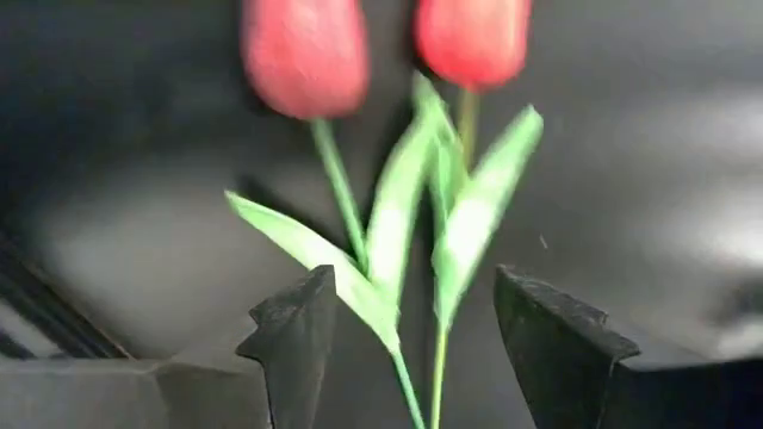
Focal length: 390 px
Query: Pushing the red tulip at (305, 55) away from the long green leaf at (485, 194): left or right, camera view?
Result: Left
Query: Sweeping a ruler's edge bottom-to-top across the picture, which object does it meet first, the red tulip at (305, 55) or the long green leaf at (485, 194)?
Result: The long green leaf
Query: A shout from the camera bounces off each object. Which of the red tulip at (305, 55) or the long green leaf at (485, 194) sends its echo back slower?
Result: The long green leaf
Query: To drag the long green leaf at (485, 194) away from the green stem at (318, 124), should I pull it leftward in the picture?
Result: No
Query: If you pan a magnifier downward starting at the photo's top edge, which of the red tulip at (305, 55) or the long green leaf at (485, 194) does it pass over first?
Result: The red tulip
